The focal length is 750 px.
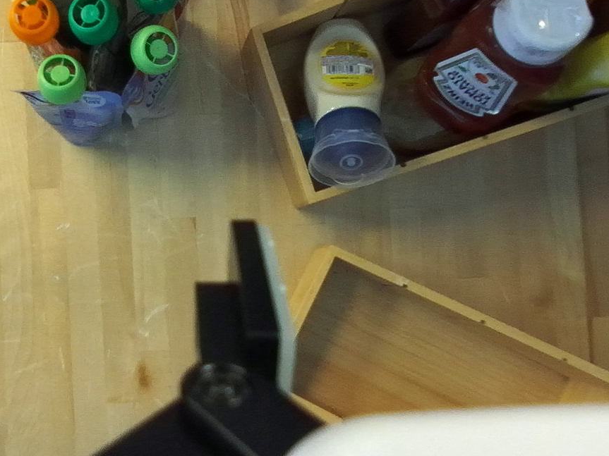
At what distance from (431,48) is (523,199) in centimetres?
16.3

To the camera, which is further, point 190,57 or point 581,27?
point 190,57

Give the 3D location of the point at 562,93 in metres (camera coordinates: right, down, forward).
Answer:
(0.181, -0.096, 0.573)

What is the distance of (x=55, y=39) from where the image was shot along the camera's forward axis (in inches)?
18.79

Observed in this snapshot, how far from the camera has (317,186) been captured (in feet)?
2.11

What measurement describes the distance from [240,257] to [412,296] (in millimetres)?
539

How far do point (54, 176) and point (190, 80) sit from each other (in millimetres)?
144

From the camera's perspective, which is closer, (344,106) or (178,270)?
(344,106)

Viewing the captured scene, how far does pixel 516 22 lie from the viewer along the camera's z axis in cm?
47.7

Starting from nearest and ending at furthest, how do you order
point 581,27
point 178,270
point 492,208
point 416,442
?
point 416,442 → point 581,27 → point 178,270 → point 492,208

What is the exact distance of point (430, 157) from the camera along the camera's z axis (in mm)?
582

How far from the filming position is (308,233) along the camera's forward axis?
0.65 m

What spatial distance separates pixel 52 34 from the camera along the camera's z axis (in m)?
0.47

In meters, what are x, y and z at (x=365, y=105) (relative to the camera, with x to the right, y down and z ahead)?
(0.043, -0.091, 0.564)

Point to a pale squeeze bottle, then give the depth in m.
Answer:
(346, 82), 0.582 m

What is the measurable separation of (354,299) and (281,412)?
551mm

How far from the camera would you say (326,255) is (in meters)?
0.60

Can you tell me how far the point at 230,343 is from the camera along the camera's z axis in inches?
4.68
